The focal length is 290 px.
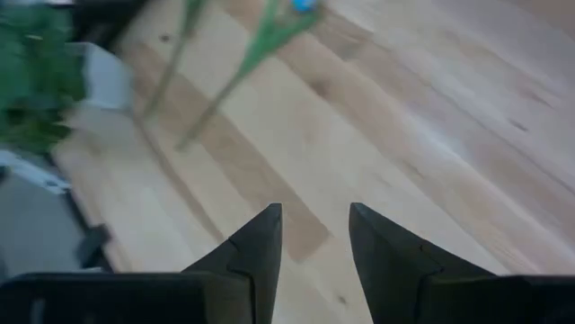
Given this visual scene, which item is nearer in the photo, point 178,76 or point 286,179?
point 286,179

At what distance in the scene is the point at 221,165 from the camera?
0.335 m

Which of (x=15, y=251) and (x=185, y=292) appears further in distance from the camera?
(x=15, y=251)

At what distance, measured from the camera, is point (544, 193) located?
0.234 metres

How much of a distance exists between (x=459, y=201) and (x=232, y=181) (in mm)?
225

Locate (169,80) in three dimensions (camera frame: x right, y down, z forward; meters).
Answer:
(-0.157, -0.108, 0.381)

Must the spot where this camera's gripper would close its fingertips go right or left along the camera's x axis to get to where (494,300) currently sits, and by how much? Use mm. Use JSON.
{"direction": "right", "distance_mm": 19}

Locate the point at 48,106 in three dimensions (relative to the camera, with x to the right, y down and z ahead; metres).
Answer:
(-0.252, -0.059, 0.301)

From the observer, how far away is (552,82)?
0.244 meters

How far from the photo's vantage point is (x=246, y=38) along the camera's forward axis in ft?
1.151

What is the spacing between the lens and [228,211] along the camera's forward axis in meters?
0.323

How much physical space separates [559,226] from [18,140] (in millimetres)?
540

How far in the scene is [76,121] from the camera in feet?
1.412

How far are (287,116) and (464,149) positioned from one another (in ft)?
0.566

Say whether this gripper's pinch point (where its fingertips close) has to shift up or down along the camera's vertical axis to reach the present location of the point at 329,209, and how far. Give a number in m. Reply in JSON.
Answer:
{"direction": "down", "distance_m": 0.026}

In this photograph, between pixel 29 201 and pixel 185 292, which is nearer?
pixel 185 292

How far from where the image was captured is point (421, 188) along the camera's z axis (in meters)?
0.264

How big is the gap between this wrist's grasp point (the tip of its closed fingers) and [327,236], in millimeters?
185

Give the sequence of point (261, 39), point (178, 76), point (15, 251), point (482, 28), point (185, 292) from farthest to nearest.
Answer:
point (15, 251)
point (178, 76)
point (261, 39)
point (482, 28)
point (185, 292)

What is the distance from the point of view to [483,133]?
0.254m

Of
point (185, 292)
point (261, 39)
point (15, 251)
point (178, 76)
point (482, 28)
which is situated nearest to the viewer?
point (185, 292)

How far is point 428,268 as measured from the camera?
6.1cm

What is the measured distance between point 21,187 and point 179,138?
29.4cm

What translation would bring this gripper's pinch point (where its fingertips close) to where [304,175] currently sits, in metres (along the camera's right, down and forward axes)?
(0.004, -0.006, 0.192)

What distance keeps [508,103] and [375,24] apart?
5.76 inches

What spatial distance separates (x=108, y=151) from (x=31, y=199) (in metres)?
0.155

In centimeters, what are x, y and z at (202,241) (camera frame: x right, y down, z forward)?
(-9.8, 8.8, 32.8)
